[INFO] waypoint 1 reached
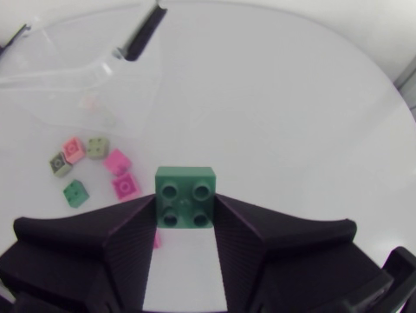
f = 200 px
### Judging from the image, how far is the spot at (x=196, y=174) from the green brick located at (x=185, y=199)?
1.4 centimetres.

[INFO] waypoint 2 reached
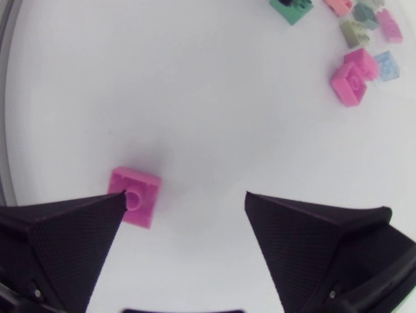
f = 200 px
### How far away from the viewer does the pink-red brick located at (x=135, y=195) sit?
11.2 centimetres.

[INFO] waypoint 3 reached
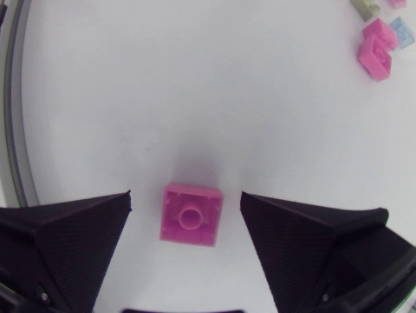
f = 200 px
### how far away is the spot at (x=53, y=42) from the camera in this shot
11.5 centimetres.

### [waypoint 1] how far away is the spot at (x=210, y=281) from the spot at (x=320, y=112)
33.5 centimetres.

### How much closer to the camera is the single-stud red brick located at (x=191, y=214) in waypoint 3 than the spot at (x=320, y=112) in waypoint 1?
22.0 centimetres.

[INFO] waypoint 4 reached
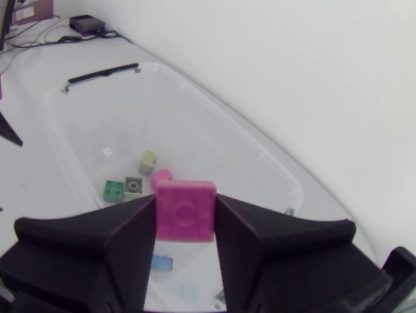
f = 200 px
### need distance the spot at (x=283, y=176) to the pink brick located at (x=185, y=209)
15.4 centimetres.

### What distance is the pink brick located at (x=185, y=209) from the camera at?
9.6 centimetres.

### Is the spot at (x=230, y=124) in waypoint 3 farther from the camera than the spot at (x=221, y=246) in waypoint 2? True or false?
False.

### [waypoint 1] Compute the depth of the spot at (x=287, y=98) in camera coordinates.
33.0 centimetres.

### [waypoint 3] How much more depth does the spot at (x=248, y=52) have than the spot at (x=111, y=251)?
4.5 centimetres.

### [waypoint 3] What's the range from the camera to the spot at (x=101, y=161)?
12.1 centimetres.

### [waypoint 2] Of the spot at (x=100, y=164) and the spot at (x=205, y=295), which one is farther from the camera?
The spot at (x=205, y=295).

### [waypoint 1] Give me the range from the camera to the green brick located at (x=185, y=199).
9.9 centimetres.

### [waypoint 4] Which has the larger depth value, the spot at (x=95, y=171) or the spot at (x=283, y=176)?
The spot at (x=95, y=171).

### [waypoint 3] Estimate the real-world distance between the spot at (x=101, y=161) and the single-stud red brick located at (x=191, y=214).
7.2 centimetres.

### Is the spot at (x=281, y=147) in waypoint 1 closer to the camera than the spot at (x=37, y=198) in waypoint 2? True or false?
False.

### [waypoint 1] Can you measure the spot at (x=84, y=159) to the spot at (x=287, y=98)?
37.2 centimetres.

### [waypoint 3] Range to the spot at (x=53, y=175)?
11.9 centimetres.

